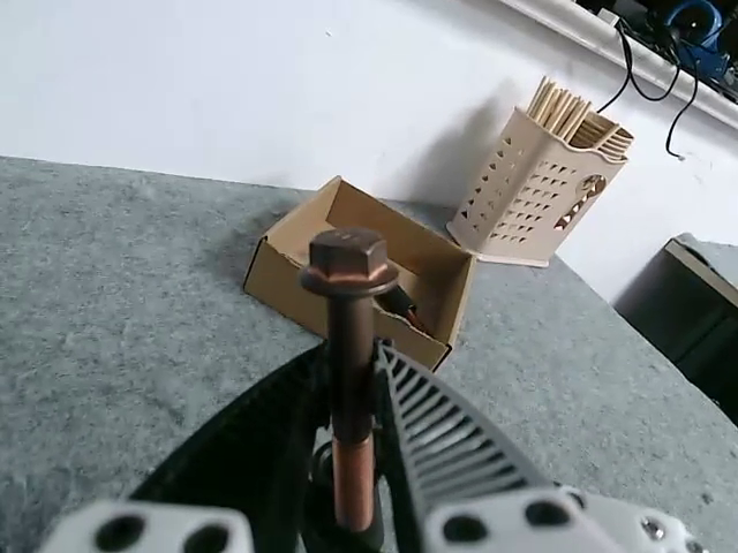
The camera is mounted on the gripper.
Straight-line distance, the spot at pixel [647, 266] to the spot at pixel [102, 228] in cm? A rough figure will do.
about 107cm

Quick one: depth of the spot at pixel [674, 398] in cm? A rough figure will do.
about 53cm

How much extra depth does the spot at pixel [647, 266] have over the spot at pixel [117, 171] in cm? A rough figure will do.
about 67cm

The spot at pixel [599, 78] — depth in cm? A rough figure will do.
about 65cm

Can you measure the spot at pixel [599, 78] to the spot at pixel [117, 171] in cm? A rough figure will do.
about 56cm

